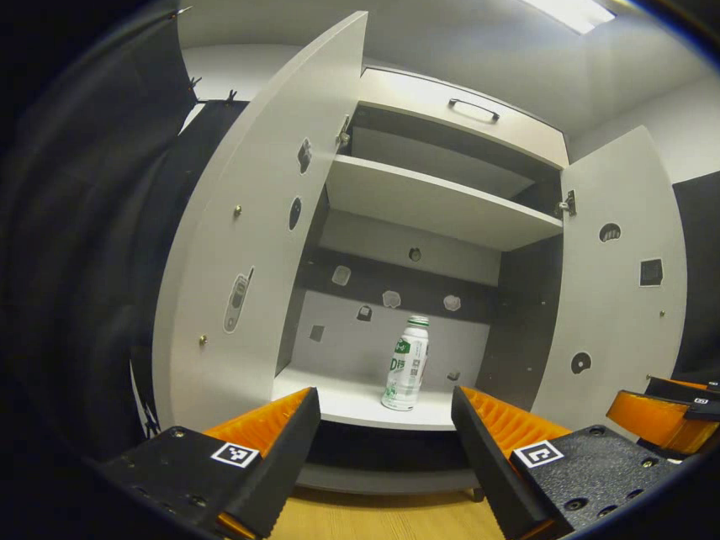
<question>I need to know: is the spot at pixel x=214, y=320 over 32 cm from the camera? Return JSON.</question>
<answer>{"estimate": false}</answer>
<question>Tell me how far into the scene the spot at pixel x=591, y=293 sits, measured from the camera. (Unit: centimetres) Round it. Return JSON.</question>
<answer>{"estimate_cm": 32}</answer>
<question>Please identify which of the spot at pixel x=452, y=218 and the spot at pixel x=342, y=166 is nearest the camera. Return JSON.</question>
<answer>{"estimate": "spot at pixel x=342, y=166"}</answer>
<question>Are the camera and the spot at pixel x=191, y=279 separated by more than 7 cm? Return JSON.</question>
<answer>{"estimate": true}</answer>
